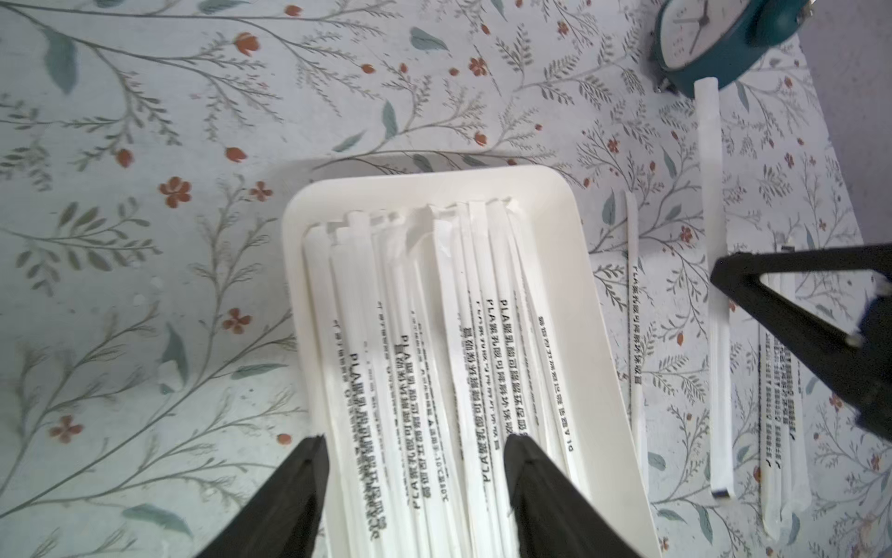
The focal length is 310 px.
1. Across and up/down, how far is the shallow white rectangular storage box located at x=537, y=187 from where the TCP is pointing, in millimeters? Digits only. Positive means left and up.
(-76, +42)
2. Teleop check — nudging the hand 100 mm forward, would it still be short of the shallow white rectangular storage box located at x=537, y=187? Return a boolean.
True
